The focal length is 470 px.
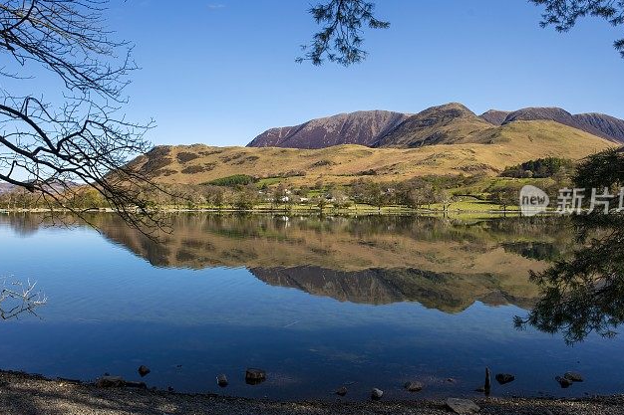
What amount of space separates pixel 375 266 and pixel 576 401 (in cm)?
2983

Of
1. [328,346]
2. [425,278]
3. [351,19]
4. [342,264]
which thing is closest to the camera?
[351,19]

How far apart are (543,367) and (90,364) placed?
15.3 meters

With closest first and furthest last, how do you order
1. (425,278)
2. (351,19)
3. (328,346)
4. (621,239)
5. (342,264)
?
1. (351,19)
2. (621,239)
3. (328,346)
4. (425,278)
5. (342,264)

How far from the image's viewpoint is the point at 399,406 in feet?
39.2

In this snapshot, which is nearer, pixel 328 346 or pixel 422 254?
pixel 328 346

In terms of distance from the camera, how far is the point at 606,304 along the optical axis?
9.67m

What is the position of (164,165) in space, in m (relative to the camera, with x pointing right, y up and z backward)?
(-1.94, 0.56, -6.40)

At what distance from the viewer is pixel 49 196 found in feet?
17.9

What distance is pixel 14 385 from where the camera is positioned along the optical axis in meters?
12.2

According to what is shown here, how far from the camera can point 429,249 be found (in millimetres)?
53042

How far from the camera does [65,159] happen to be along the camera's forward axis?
4.82m

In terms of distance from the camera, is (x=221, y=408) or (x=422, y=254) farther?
(x=422, y=254)

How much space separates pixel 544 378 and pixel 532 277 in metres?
5.61

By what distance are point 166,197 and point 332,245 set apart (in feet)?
171

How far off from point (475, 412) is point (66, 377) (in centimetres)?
1207

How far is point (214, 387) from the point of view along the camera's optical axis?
1403cm

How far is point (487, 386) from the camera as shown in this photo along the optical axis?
13.4 meters

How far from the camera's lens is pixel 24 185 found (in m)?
4.79

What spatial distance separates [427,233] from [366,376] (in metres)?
60.0

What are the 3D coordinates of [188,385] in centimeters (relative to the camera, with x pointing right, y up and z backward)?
(-360, -525, -1423)

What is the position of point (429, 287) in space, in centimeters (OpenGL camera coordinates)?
(801, -544, -3179)

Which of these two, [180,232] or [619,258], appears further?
[180,232]
